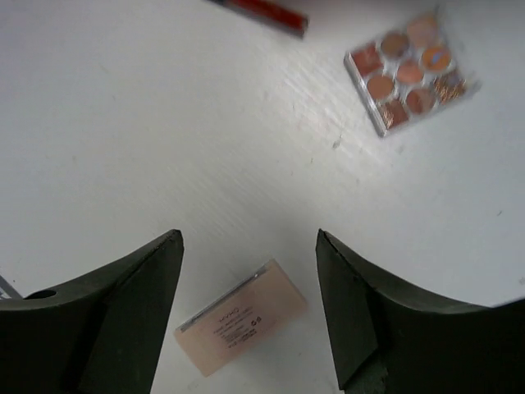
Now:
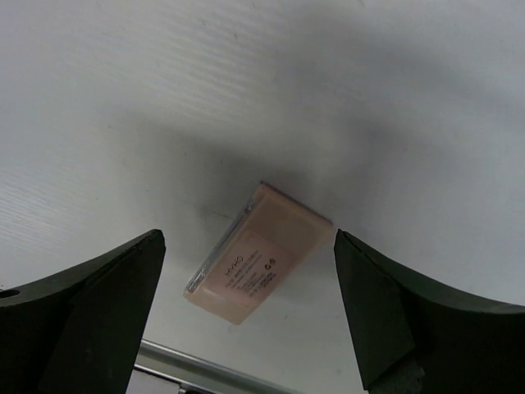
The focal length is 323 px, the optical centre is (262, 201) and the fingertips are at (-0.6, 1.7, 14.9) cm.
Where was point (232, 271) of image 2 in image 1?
[225, 319]
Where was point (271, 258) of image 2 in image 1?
[258, 316]
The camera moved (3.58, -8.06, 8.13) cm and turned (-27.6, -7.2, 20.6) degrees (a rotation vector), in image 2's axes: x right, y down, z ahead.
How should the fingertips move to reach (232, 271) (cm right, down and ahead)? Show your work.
In image 1: (225, 319)
Lens distortion: small
With the camera's turn undone = (225, 319) rotated by (27.6, 7.2, -20.6) degrees = (281, 159)
Parallax in y = 159 - 271 = -112 px
Pixels from centre = 159 - 201 = -42 px
Depth = (focal length · move down - pixels from centre · move ahead) / parallax = (323 · (-8.06) - (-42) · 8.13) / (-112) = (-2603.38 - (-341.46)) / (-112) = -2261.92 / (-112) = 20.2 cm
Right of the camera = (x - centre x) · depth / focal length = (232 - 262) · 20.2 / 323 = -1.9 cm
Down from the camera = (y - centre y) · depth / focal length = (271 - 201) · 20.2 / 323 = 4.4 cm
From the fingertips = (right, down, depth) - fingertips = (-1.9, 4.4, 20.2) - (-0.6, 1.7, 14.9) = (-1.3, 2.7, 5.3) cm
Is that point where the fingertips would close? no
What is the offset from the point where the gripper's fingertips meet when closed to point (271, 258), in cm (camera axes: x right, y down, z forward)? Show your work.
In image 1: (258, 316)
Lens distortion: small
With the camera's turn undone = (258, 316) rotated by (27.6, 7.2, -20.6) degrees = (310, 146)
Parallax in y = 146 - 258 = -112 px
Pixels from centre = 146 - 201 = -55 px
Depth = (focal length · move down - pixels from centre · move ahead) / parallax = (323 · (-8.06) - (-55) · 8.13) / (-112) = (-2603.38 - (-447.15)) / (-112) = -2156.23 / (-112) = 19.3 cm
Right of the camera = (x - centre x) · depth / focal length = (271 - 262) · 19.3 / 323 = 0.5 cm
Down from the camera = (y - centre y) · depth / focal length = (258 - 201) · 19.3 / 323 = 3.4 cm
From the fingertips = (right, down, depth) - fingertips = (0.5, 3.4, 19.3) - (-0.6, 1.7, 14.9) = (1.1, 1.7, 4.4) cm
Is that point where the fingertips would close? no
